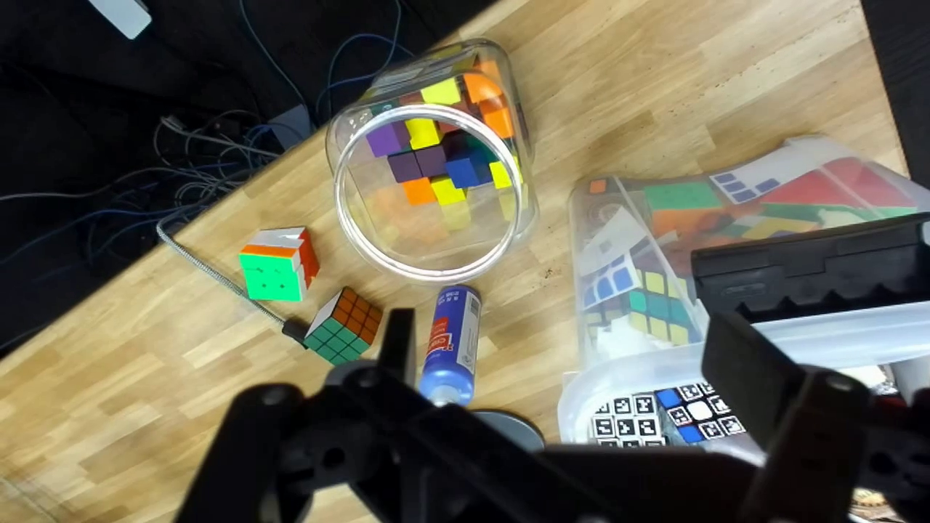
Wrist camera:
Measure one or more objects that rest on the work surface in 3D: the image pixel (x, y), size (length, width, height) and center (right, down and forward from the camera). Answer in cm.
clear plastic bin: [431, 167]; [22.9, 15.6, 18.0]; [-3.2, -5.4, 44.2] cm

